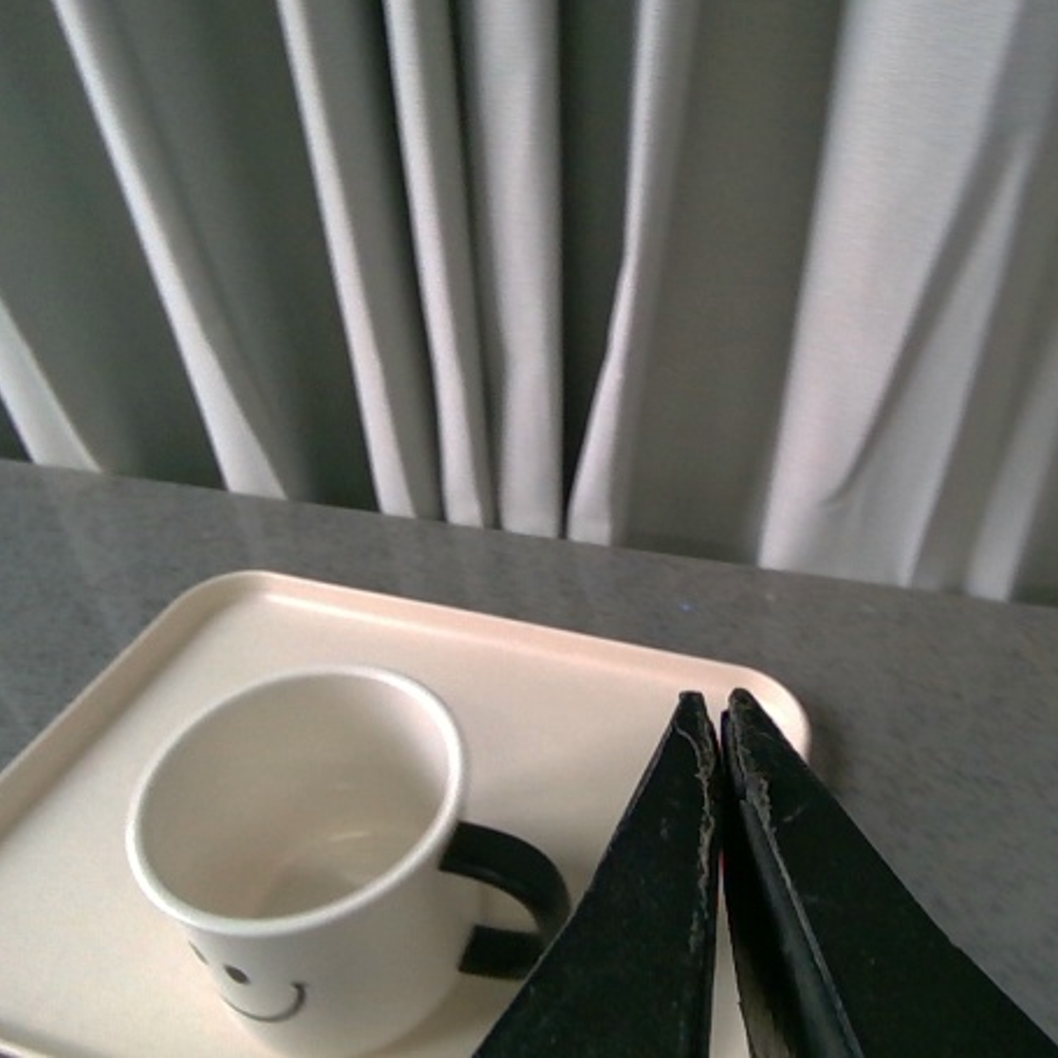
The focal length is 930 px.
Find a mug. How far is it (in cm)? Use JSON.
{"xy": [298, 835], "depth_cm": 33.6}
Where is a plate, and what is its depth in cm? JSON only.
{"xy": [33, 952], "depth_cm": 31.6}
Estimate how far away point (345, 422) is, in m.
0.530
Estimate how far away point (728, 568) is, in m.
0.494
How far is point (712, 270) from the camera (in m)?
0.412
